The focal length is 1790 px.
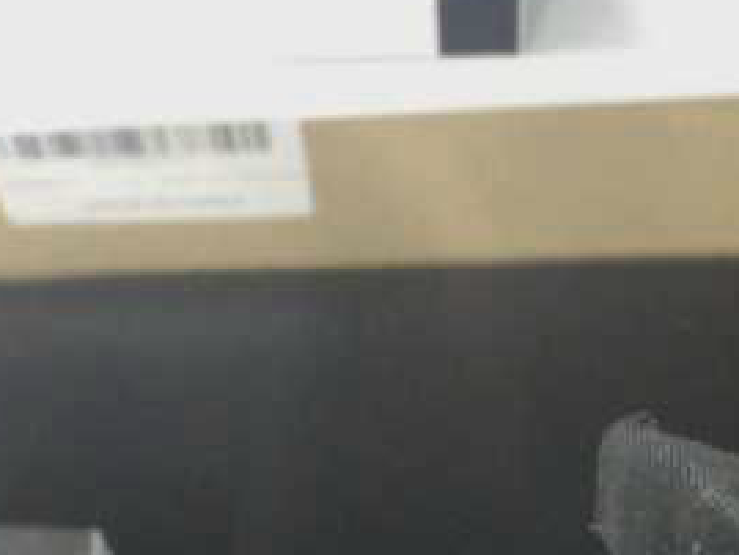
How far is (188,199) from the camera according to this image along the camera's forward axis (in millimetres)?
393

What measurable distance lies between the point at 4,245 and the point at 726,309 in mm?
165

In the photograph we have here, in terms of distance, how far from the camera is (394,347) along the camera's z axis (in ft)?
1.333

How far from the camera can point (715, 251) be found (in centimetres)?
41.4

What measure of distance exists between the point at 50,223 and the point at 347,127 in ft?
0.251

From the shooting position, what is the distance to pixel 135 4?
32.1 cm

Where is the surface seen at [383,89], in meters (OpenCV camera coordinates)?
(0.002, -0.033, 0.320)

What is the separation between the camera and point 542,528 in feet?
1.251

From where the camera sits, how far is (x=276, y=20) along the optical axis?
305 millimetres

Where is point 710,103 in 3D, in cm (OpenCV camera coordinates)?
(6.8, -3.4, 36.5)

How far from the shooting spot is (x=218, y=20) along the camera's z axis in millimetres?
310

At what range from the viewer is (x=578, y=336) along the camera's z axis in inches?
15.97

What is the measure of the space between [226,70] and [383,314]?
0.355ft

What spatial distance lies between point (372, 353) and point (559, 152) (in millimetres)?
64

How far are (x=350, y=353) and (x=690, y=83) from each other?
117 millimetres

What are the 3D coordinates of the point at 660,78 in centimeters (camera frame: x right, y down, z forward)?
(5.0, -3.4, 31.8)

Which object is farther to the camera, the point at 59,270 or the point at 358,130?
the point at 59,270

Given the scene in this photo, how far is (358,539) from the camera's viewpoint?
38.2 centimetres

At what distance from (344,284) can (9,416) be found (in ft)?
0.272
